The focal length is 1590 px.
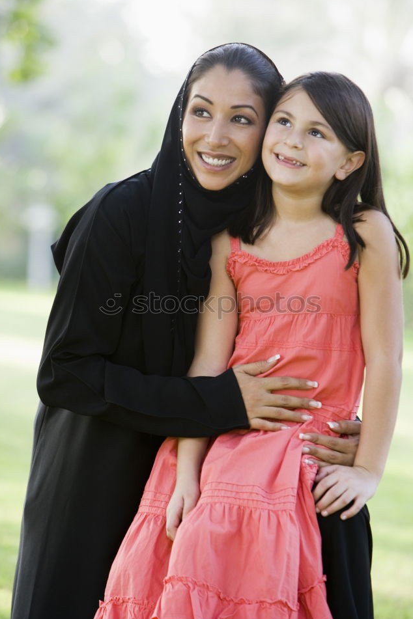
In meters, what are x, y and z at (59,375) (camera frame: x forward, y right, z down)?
(4.81, -0.44, 0.20)

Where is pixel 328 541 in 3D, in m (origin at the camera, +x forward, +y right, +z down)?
(4.40, 0.34, 0.64)

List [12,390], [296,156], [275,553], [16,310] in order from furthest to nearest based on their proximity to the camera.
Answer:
[16,310] → [12,390] → [296,156] → [275,553]

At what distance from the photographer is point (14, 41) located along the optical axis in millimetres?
15288

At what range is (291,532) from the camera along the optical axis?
414 cm

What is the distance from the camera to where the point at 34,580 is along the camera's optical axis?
4.95 m

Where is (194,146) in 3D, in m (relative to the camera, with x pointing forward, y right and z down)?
(5.21, -0.04, -0.54)

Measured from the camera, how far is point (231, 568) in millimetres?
4189

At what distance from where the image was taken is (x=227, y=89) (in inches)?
200

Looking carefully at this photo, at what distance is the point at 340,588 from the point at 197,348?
1.11 meters

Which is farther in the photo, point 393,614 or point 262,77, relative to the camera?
point 393,614

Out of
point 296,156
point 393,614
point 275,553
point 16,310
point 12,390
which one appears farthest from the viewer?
point 16,310

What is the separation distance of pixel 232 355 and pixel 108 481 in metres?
0.57

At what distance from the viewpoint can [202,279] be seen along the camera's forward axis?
16.4ft

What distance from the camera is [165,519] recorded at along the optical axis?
15.2 feet

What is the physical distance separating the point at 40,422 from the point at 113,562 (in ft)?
2.49

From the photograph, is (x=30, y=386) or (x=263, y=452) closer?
(x=263, y=452)

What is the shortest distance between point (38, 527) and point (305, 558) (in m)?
1.19

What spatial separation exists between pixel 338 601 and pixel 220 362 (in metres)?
1.03

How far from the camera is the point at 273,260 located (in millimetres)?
5034

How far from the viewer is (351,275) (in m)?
4.79

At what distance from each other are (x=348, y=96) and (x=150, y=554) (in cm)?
154

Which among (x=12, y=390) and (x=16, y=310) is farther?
(x=16, y=310)
